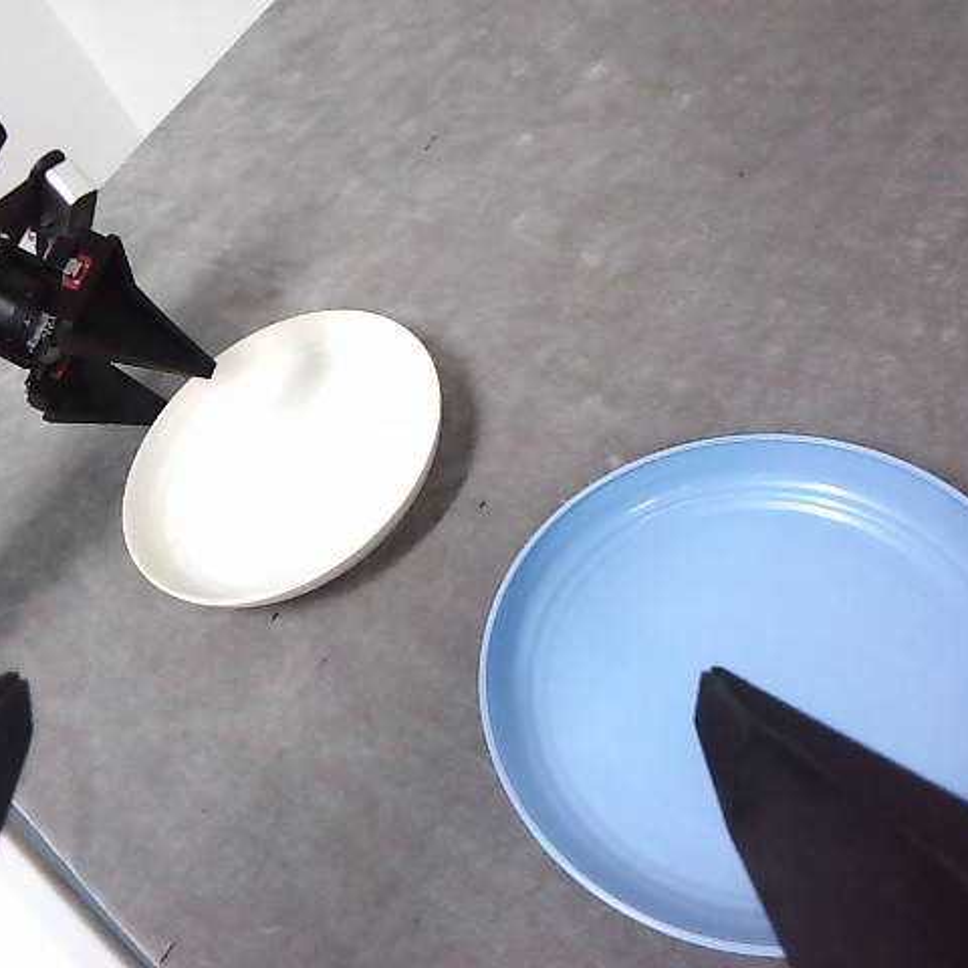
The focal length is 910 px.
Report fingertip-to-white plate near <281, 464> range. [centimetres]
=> 40.4 cm
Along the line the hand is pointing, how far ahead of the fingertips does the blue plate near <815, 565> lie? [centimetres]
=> 21.7 cm
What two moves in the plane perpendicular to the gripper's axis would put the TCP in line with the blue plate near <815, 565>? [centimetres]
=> right by 17.7 cm / down by 8.8 cm
